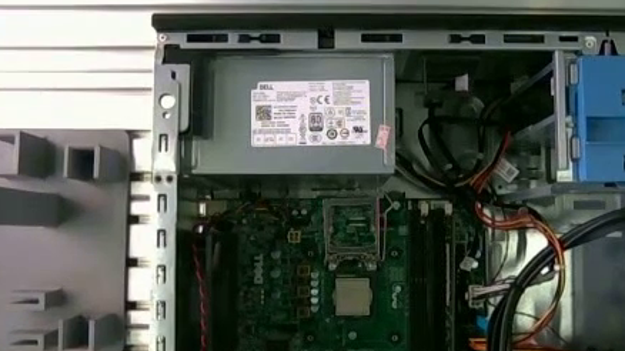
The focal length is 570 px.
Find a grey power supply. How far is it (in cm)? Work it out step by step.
Location: (314, 116)
Edges: (207, 117), (394, 117)
Span in the image = 394 − 207 = 187 px
Actual span ≈ 12.2 cm
Depth = focal length × actual span ÷ span in the image = 570 × 12.2 ÷ 187 = 37.2 cm
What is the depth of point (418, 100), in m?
0.524
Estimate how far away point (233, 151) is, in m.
0.368
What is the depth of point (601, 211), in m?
0.469
